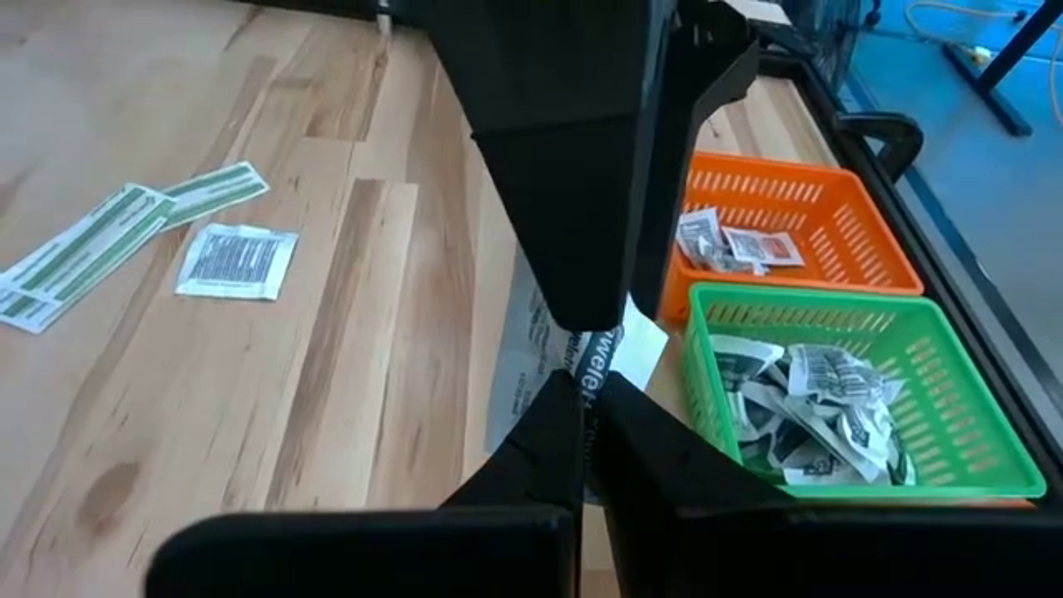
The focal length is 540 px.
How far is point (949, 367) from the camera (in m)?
0.292
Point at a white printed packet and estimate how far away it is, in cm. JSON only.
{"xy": [238, 258], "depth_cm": 31.2}
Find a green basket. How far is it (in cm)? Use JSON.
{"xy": [969, 454], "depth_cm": 27.5}
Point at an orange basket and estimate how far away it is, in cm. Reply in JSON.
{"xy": [769, 196], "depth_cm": 38.2}
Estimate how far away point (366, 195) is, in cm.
36.6
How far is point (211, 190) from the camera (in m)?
0.346
